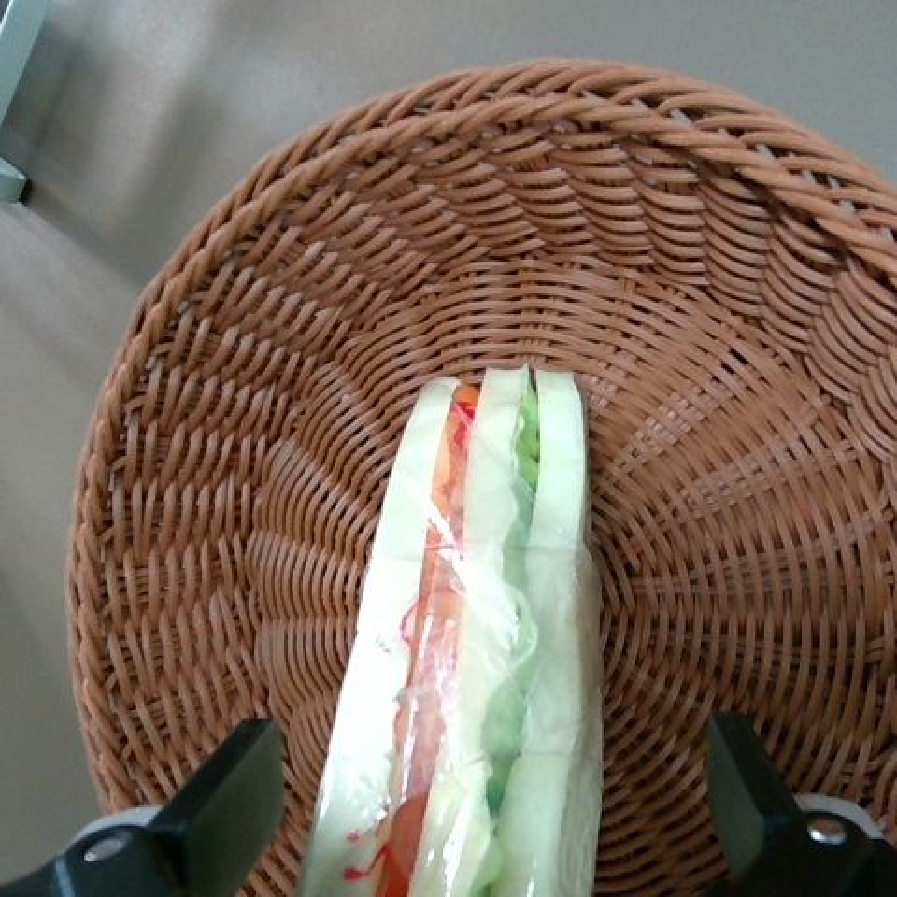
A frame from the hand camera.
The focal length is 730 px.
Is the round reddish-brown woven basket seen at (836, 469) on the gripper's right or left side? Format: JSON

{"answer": "right"}

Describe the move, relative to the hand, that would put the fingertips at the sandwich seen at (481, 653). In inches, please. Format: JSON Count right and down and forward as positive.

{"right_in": 0.0, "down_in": -0.6, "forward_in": -0.5}

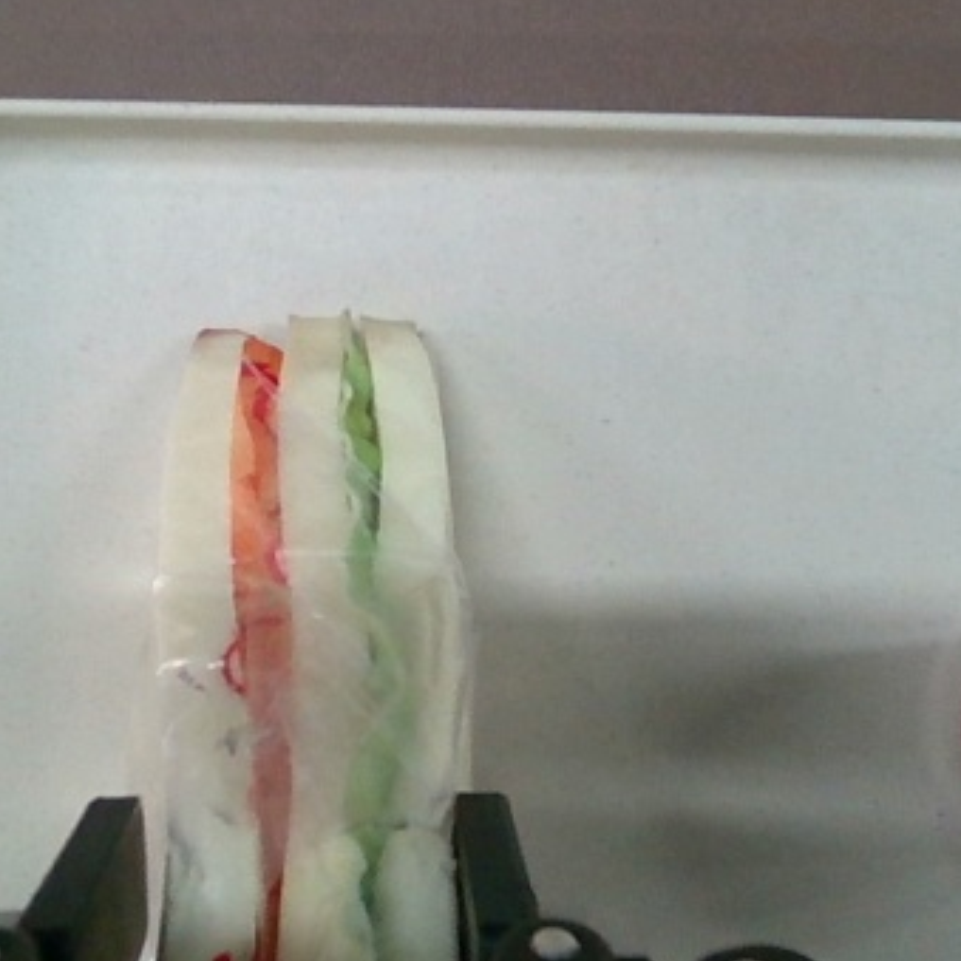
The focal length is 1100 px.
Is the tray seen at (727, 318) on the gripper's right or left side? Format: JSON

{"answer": "right"}

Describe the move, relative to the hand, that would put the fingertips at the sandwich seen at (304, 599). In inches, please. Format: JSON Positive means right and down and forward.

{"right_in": 0.1, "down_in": -1.3, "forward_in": -0.4}

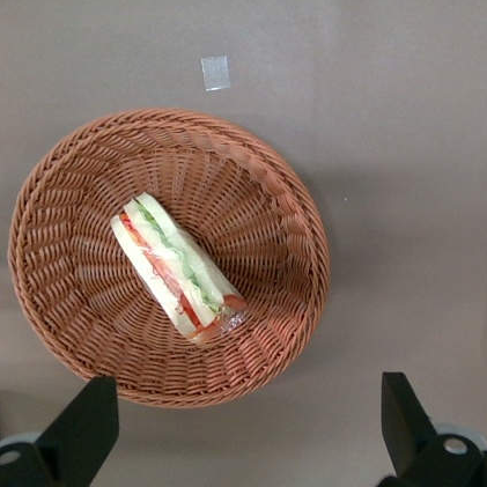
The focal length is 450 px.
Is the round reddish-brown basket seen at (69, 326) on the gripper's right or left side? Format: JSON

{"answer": "left"}

